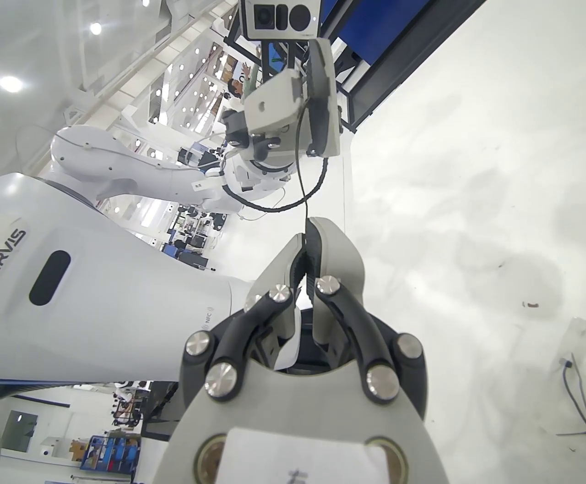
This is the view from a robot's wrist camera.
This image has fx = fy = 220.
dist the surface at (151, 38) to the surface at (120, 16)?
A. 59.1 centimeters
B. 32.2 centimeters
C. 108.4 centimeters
C. 108.4 centimeters

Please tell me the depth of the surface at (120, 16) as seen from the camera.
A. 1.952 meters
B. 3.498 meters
B. 3.498 meters

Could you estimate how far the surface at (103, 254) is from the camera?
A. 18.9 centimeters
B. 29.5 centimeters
B. 29.5 centimeters

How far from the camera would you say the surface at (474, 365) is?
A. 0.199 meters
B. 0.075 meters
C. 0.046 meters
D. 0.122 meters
A. 0.199 meters

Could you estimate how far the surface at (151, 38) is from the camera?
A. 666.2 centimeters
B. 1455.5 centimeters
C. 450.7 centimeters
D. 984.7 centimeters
C. 450.7 centimeters

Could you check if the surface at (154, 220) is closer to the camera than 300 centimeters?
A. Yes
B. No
B. No

